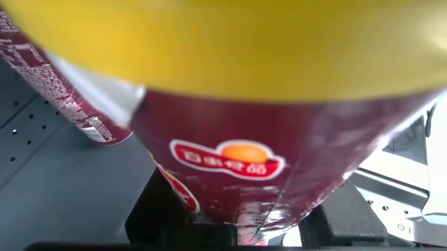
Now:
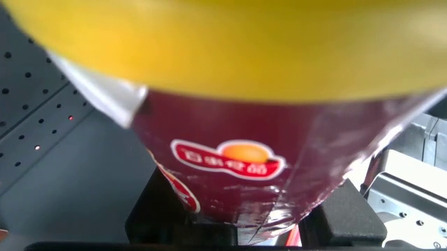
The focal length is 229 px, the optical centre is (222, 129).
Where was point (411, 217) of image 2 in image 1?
[378, 203]
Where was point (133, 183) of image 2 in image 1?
[90, 219]
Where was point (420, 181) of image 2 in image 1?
[382, 169]
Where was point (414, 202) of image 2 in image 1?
[380, 189]
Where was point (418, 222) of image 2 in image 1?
[383, 207]
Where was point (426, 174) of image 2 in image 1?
[386, 161]
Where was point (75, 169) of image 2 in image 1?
[23, 213]
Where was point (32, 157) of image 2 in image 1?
out of view
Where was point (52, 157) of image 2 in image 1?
out of view
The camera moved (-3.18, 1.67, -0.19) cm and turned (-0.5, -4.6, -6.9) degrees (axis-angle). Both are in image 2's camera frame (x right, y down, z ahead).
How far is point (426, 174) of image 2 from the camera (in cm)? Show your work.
Same point in image 1: (386, 161)
Lens distortion: small
With the camera's turn undone = (386, 161) rotated by (0.5, 4.6, 6.9) degrees = (410, 183)
Parallax in x = 410 - 426 = -16 px
Pixels from centre = 410 - 222 = 188 px
Depth = (focal length × move right - pixels from centre × move ahead) / parallax = (229 × (-3.18) - 188 × (-0.19)) / (-16) = (-728.22 - (-35.72)) / (-16) = -692.5 / (-16) = 43.3 cm
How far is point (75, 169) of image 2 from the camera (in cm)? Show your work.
Same point in image 1: (23, 213)
Lens distortion: small
With the camera's turn undone = (23, 213) rotated by (0.5, 4.6, 6.9) degrees = (46, 184)
Parallax in x = 46 - 75 = -29 px
Pixels from centre = 46 - 222 = -176 px
Depth = (focal length × move right - pixels from centre × move ahead) / parallax = (229 × (-3.18) - (-176) × (-0.19)) / (-29) = (-728.22 - 33.44) / (-29) = -761.66 / (-29) = 26.3 cm
